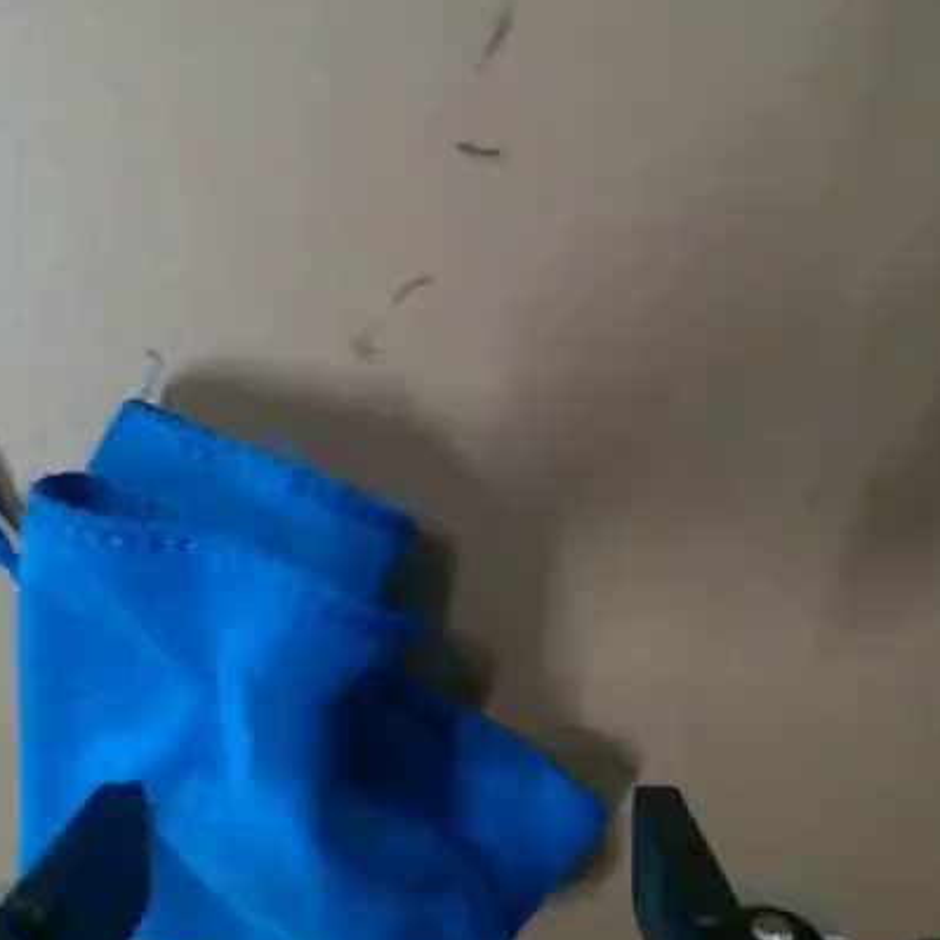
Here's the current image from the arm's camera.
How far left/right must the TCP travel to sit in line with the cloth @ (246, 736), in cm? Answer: left by 3
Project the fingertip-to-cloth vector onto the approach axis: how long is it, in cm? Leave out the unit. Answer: 1
